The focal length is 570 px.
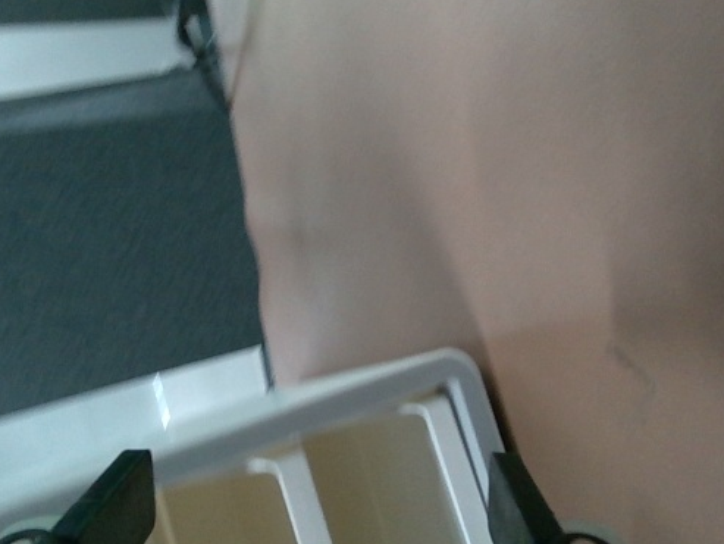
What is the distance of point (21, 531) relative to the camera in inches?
4.19

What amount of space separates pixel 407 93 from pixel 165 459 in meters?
0.182

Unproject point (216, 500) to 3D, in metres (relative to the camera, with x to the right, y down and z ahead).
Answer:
(-0.054, 0.084, 0.209)

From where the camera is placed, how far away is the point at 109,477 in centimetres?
13.1

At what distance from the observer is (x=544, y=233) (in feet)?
0.641

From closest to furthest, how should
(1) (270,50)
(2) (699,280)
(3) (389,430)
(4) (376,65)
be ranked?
(2) (699,280) < (3) (389,430) < (4) (376,65) < (1) (270,50)

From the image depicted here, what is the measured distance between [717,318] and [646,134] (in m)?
0.051

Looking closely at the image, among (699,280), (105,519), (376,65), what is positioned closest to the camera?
(105,519)

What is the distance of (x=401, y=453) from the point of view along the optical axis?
23.9 centimetres

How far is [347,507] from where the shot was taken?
0.226 meters

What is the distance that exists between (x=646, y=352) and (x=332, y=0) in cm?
24.4

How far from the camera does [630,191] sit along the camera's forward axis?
0.158 m

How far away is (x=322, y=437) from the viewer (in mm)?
226

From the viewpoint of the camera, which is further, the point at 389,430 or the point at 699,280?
the point at 389,430

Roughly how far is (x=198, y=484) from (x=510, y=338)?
131 millimetres

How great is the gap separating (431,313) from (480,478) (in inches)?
3.20

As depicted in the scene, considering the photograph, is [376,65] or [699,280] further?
[376,65]

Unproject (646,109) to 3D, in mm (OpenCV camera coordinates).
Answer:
(75, -42, 148)

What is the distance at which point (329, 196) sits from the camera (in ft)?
1.245

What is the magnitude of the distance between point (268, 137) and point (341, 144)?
0.164 m

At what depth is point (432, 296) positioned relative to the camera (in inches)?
10.95

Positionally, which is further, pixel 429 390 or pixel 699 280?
pixel 429 390

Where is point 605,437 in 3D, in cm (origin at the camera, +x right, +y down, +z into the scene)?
(8.1, 5.5, 19.0)
